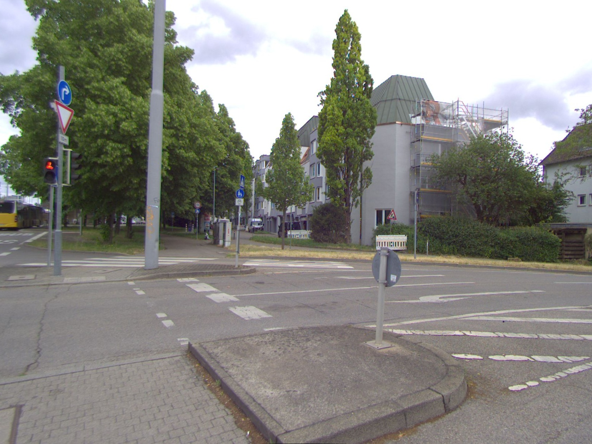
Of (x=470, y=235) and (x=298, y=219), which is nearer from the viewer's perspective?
(x=470, y=235)

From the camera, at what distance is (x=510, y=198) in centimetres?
2466

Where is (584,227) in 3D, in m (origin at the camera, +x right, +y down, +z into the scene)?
(20.49, 0.39, 25.28)

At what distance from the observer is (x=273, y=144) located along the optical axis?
67.3 feet

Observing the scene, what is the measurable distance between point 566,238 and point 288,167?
67.4 feet

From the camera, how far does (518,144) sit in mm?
23677

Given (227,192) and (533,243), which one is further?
(227,192)

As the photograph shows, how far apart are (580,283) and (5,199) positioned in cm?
4691

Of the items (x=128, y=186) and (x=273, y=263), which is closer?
(x=273, y=263)

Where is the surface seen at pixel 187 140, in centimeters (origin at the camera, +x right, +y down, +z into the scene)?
(-563, -404, 1910)

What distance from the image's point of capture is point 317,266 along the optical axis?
11.3m

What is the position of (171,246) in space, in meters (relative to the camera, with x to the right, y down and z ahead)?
(-5.61, 1.09, 16.69)

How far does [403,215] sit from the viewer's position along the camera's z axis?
97.4 feet

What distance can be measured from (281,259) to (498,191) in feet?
56.0

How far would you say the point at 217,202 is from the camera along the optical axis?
3586 cm

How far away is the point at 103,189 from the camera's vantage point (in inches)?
717

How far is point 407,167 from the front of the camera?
29863 millimetres

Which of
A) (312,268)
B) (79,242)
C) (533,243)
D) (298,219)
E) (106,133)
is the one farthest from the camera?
(298,219)

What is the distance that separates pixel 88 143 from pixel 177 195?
5.47 meters

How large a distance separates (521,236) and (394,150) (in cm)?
1137

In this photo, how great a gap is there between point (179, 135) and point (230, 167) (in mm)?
19517

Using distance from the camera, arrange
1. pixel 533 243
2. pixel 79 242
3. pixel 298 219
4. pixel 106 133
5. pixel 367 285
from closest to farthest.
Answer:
pixel 367 285 → pixel 106 133 → pixel 79 242 → pixel 533 243 → pixel 298 219

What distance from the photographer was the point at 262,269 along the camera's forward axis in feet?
34.4
